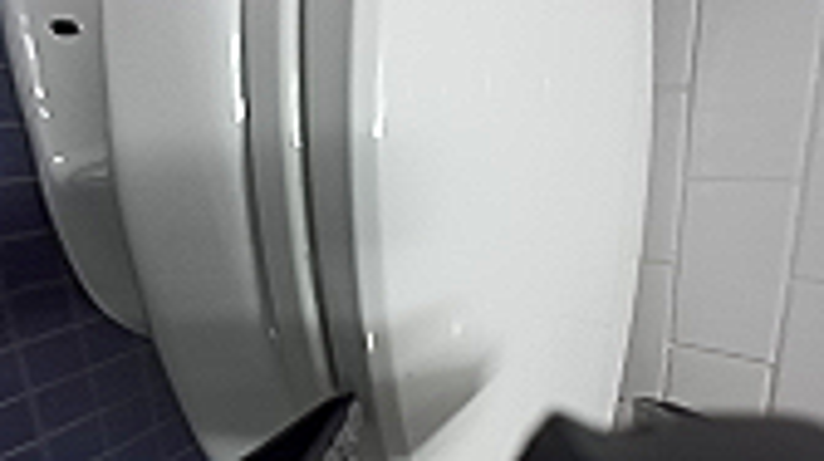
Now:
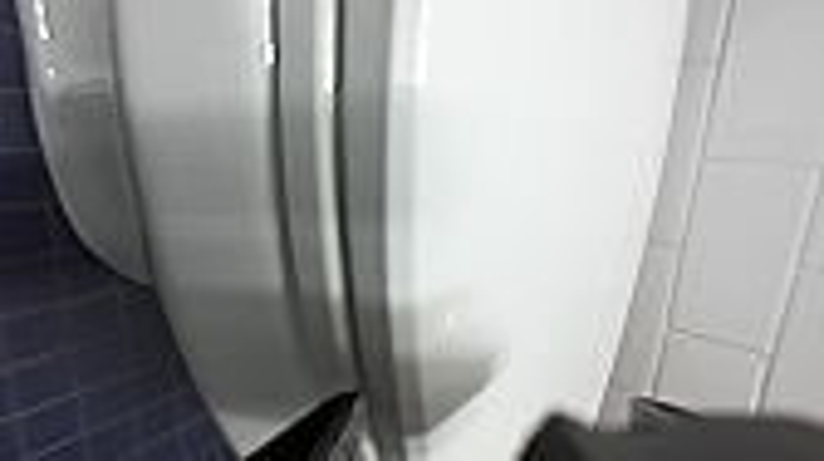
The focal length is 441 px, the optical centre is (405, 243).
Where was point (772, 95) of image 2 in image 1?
[746, 114]
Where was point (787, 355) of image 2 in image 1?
[789, 364]
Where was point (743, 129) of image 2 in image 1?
[722, 149]
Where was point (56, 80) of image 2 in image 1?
[64, 165]
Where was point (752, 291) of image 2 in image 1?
[749, 304]
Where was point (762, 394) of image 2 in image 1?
[770, 403]
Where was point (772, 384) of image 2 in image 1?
[778, 393]
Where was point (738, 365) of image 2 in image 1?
[743, 376]
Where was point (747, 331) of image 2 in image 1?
[749, 342]
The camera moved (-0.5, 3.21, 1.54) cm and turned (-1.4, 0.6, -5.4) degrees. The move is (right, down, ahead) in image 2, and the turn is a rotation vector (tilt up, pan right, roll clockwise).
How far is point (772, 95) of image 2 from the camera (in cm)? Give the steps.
In image 1: (746, 114)
Lens distortion: small
Corrected for the turn = (746, 114) rotated by (1.4, -0.6, 5.4) degrees = (752, 136)
Parallax in y = 136 - 95 = 41 px
Pixels from centre = 136 - 243 = -107 px
Depth = (focal length * move down - pixels from centre * move ahead) / parallax = (441 * 3.21 - (-107) * 1.54) / 41 = (1415.61 - (-164.78)) / 41 = 1580.39 / 41 = 38.5 cm
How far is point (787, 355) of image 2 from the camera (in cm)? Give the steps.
In image 1: (789, 364)
Lens distortion: small
Corrected for the turn = (789, 364) rotated by (1.4, -0.6, 5.4) degrees = (766, 386)
Parallax in y = 386 - 355 = 31 px
Pixels from centre = 386 - 243 = 143 px
Depth = (focal length * move down - pixels from centre * move ahead) / parallax = (441 * 3.21 - 143 * 1.54) / 31 = (1415.61 - 220.22) / 31 = 1195.39 / 31 = 38.6 cm
